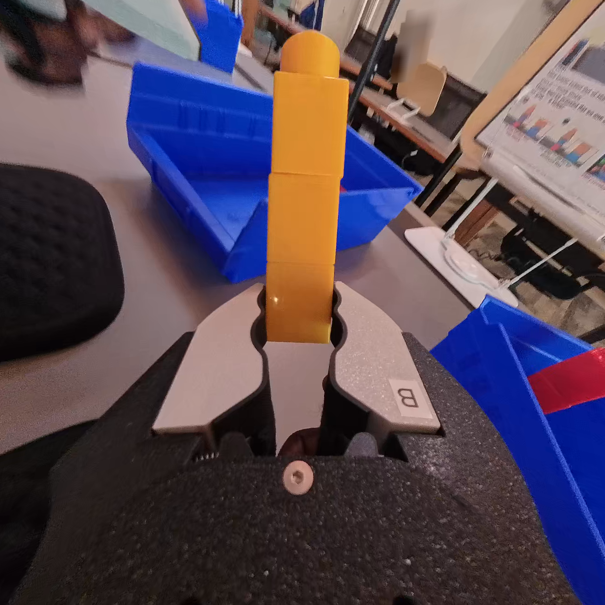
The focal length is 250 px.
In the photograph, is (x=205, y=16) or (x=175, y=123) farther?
(x=175, y=123)

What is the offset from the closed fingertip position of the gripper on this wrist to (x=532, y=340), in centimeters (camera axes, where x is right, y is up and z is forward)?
(22.2, -4.5, 9.8)

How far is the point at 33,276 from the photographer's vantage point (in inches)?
6.57

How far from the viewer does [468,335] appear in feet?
0.742

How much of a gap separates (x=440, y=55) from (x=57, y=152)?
5497 millimetres

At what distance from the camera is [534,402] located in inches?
6.06

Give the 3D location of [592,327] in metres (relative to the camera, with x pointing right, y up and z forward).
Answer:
(3.019, -0.260, 2.639)

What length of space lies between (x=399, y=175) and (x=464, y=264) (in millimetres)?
238

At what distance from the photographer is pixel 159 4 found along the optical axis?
7.5 cm

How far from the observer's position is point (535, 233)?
136.4cm

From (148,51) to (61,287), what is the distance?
67.2 centimetres

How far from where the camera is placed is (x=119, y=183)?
276 mm

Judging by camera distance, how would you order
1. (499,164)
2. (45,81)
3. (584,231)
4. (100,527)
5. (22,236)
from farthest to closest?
(499,164) > (584,231) > (22,236) > (45,81) > (100,527)

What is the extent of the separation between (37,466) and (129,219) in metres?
0.212

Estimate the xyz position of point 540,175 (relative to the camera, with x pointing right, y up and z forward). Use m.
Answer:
(0.336, 0.180, 0.357)

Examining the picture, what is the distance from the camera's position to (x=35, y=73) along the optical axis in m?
0.131

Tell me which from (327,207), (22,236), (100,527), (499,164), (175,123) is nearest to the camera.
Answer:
(100,527)

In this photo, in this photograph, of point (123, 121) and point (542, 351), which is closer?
point (542, 351)

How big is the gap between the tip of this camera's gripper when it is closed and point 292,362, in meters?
0.102

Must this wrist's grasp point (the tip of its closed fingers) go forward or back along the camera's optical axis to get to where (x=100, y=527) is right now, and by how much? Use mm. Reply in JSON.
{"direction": "back", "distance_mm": 98}

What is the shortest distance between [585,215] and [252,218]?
433 mm

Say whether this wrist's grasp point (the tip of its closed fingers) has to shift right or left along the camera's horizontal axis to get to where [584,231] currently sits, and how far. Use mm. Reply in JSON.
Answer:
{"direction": "right", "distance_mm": 367}

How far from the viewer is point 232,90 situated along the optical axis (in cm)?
30.0

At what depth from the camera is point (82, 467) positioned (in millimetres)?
55

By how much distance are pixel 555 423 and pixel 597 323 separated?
12.480ft

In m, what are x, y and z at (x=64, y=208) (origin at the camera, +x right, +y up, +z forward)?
(-0.194, 0.077, 0.207)

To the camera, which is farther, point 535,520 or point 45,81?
point 45,81
